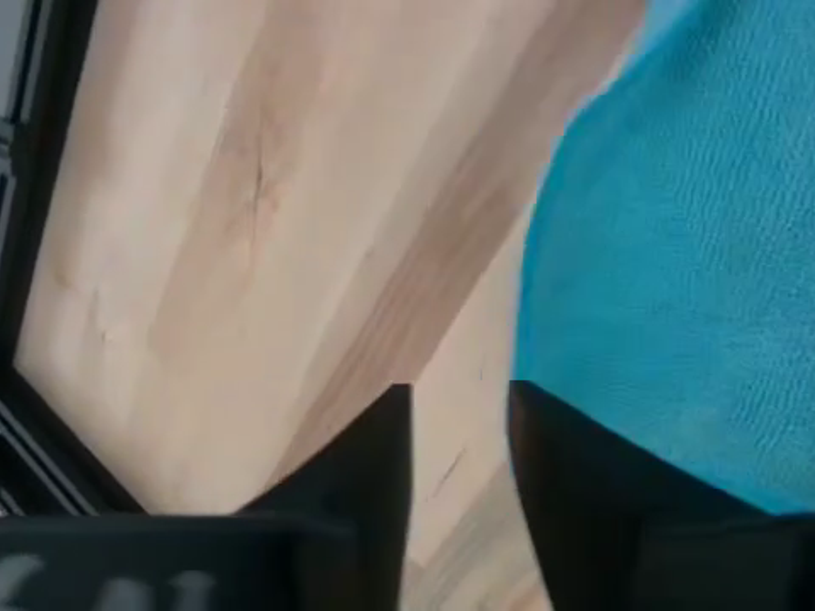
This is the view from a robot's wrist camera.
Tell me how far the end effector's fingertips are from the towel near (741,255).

It's 0.103 m.

